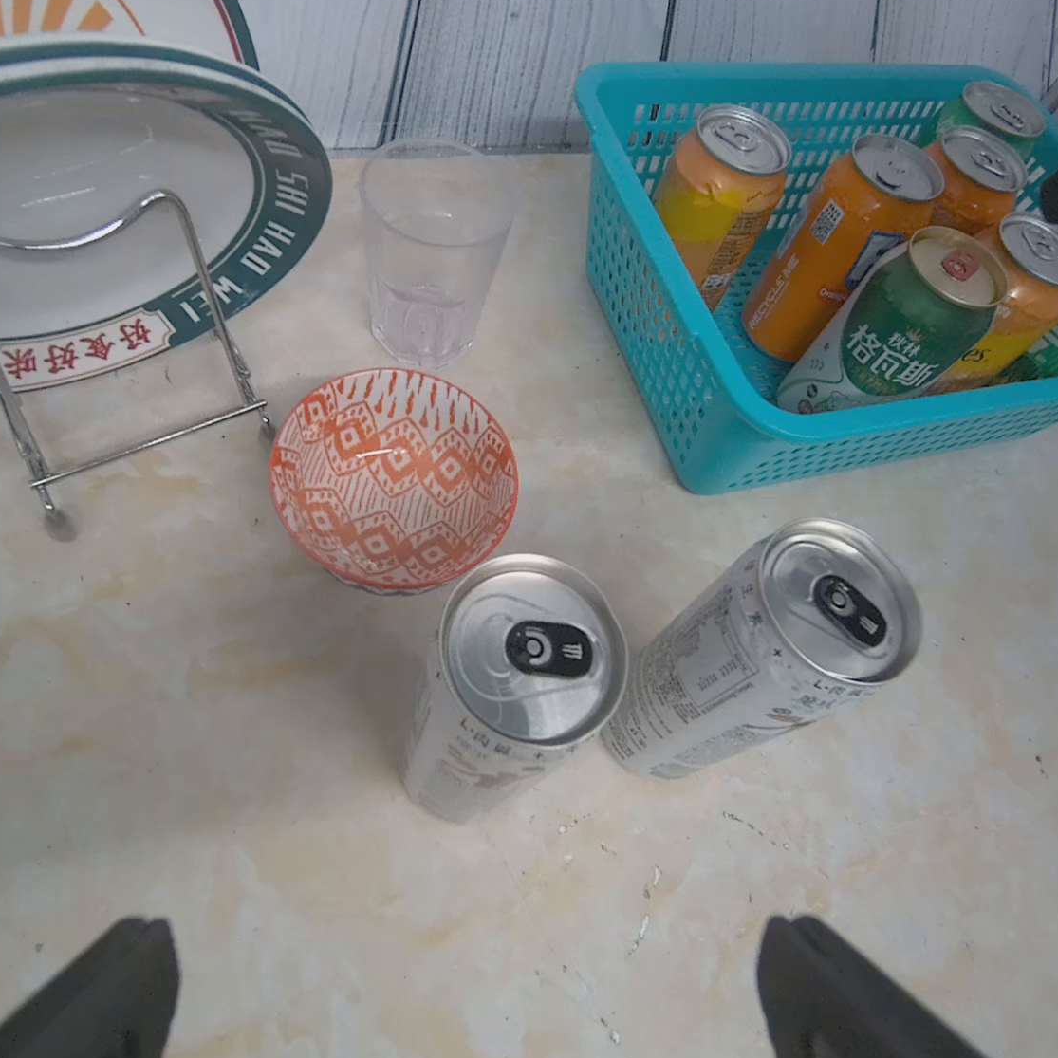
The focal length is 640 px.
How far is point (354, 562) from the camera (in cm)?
31.6
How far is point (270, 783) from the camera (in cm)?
28.2
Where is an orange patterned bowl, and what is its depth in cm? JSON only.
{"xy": [392, 466], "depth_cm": 34.5}
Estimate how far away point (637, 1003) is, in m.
0.268
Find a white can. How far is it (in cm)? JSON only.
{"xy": [797, 637], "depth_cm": 19.1}
